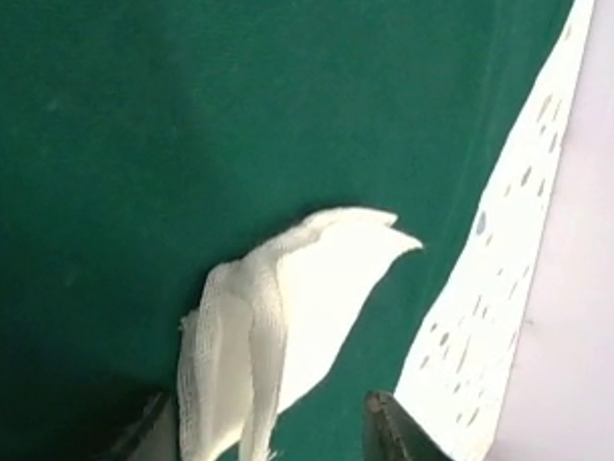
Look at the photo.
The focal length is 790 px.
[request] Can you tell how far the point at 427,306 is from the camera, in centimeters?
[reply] 28.7cm.
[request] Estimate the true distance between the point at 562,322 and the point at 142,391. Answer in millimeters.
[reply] 483mm.
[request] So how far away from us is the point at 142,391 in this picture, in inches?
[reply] 5.4in.
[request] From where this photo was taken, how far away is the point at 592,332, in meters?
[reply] 0.557m.
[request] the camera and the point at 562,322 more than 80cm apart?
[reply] No.
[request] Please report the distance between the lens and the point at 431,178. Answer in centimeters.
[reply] 23.1cm.
